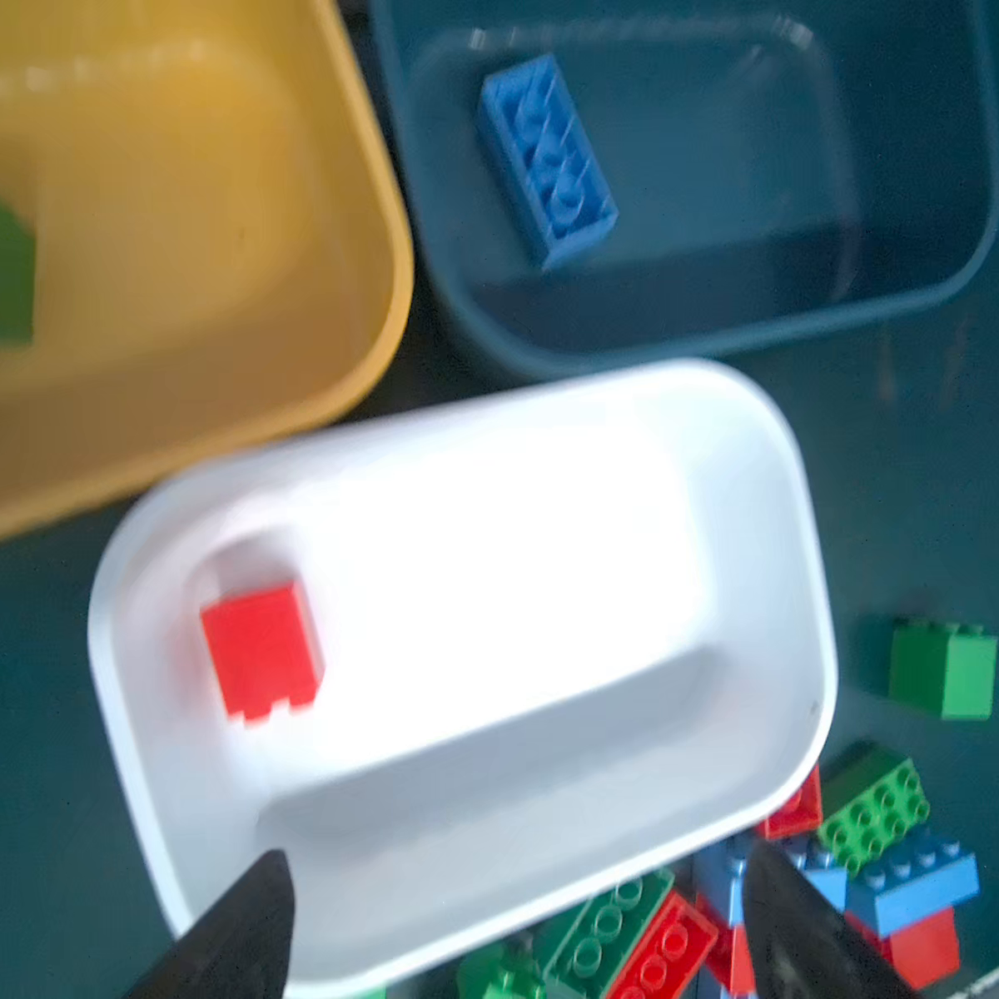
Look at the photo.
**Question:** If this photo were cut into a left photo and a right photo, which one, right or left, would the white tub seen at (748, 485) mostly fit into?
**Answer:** right

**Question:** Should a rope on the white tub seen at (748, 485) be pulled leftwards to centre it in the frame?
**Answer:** yes

